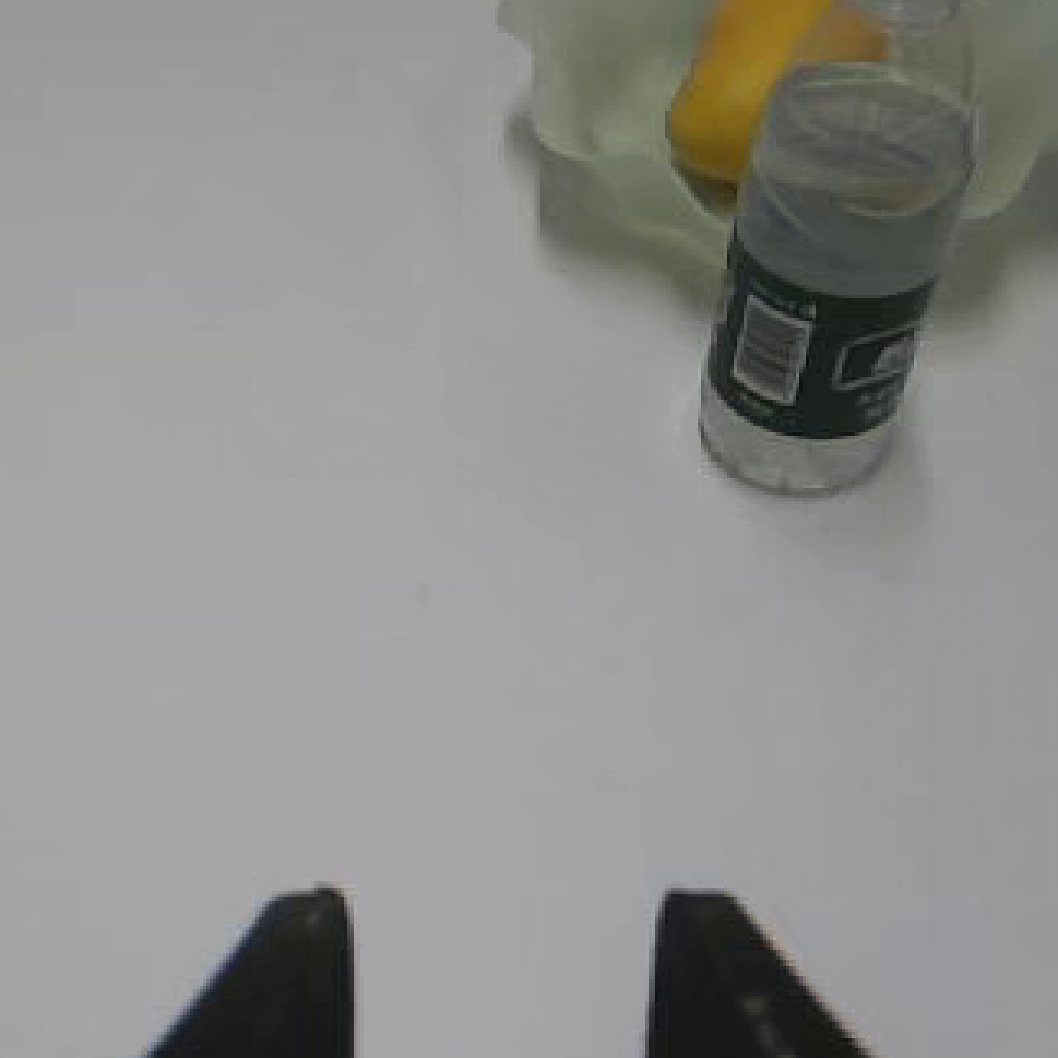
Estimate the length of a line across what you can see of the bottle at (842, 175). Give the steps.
Actual size: about 5.5 cm
Opposite edges: (755, 150), (959, 210)
Apparent size = sqrt((959 - 755)^2 + (210 - 150)^2) = 213 px
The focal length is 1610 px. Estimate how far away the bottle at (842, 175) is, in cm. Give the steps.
Distance from the camera = focal length * actual size / apparent size = 1610 * 5.5 / 213 = 41.6 cm
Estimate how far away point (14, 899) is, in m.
0.39
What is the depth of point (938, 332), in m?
0.54
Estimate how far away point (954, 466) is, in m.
0.50
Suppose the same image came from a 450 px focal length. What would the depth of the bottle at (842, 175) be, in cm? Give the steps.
Distance from the camera = focal length * actual size / apparent size = 450 * 5.5 / 213 = 11.6 cm
